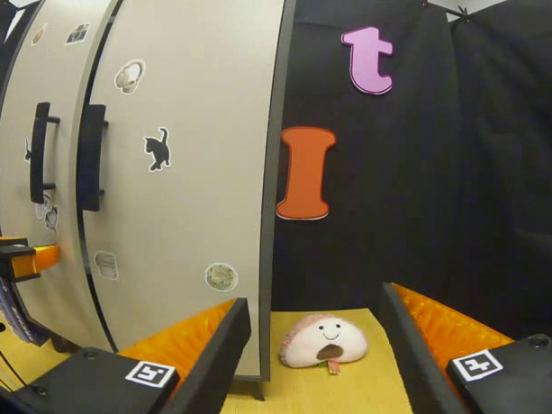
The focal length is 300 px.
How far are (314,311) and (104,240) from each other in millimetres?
798

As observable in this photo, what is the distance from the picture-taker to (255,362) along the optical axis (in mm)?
439

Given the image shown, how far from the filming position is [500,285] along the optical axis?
72.2cm

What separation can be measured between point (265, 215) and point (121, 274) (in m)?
0.248

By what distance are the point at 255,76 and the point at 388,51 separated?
30.56 inches

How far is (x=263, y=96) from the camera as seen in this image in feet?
1.216

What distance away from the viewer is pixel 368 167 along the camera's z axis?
90.6 cm

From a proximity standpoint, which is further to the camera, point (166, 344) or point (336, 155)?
point (336, 155)

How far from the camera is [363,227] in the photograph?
935 millimetres

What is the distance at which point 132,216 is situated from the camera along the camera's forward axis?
1.196 feet

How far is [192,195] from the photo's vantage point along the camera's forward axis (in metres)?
0.374

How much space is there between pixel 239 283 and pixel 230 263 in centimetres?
4.0

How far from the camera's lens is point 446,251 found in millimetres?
944

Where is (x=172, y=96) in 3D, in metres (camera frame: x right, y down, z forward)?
(-0.146, -0.165, 0.347)

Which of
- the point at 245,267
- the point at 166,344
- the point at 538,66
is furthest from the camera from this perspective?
the point at 538,66

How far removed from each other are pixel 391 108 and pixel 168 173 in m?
0.817

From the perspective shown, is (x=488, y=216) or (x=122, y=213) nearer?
(x=122, y=213)

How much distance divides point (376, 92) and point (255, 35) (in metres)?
0.661

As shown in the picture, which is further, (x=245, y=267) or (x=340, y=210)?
(x=340, y=210)

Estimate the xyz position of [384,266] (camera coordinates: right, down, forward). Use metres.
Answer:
(0.381, 0.252, 0.955)

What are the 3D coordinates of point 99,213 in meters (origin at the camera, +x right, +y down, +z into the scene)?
(-0.256, 0.019, 0.360)

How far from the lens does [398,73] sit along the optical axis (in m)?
0.864

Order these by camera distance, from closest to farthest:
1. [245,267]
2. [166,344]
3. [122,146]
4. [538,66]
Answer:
[166,344] < [122,146] < [245,267] < [538,66]
